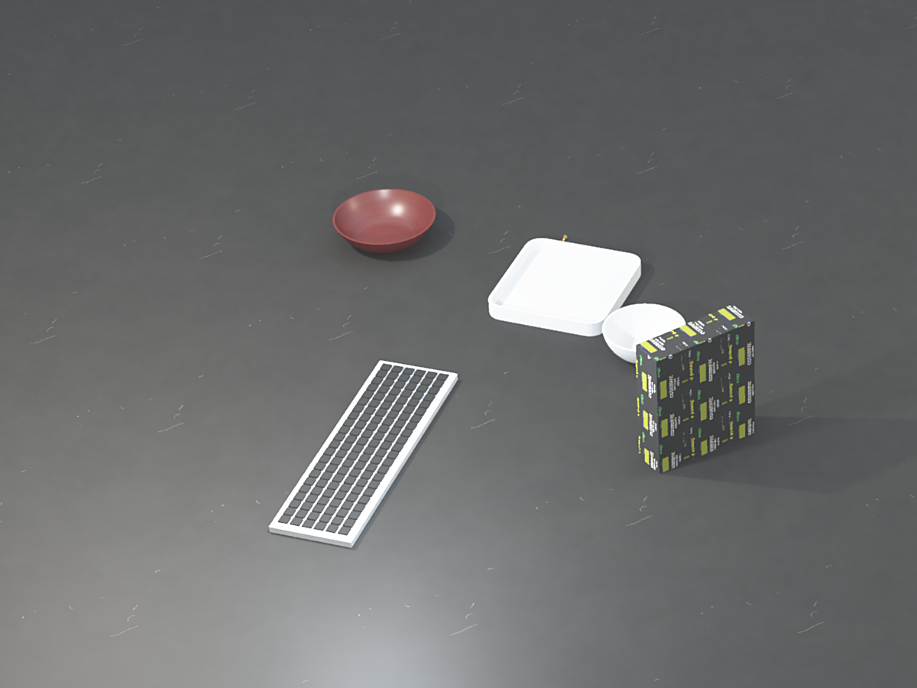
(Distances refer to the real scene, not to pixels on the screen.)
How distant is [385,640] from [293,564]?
0.737ft

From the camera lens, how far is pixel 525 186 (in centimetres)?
526.6

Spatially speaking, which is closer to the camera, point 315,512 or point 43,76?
point 315,512

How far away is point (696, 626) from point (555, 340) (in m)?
0.731

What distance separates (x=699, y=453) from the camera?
461.5 centimetres

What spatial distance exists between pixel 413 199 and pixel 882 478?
104.2 cm

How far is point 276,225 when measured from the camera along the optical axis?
5214 millimetres

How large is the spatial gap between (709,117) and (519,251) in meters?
0.522

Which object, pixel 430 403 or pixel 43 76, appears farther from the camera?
pixel 43 76

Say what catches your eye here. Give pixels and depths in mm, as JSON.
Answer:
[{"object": "bowl", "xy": [637, 327], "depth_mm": 4873}, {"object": "keyboard", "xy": [364, 454], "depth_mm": 4644}]

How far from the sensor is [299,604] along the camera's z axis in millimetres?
4392

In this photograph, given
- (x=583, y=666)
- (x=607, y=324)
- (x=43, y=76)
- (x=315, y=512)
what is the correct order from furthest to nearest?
(x=43, y=76) → (x=607, y=324) → (x=315, y=512) → (x=583, y=666)

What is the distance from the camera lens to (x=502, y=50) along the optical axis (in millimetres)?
5655

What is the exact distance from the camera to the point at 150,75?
5656mm

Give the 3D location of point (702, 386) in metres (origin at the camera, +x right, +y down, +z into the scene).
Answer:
(0.359, 0.062, 4.549)

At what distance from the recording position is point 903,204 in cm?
515.0

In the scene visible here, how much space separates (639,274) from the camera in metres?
5.019

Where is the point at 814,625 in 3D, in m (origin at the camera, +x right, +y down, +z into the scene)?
(0.494, 0.390, 4.287)
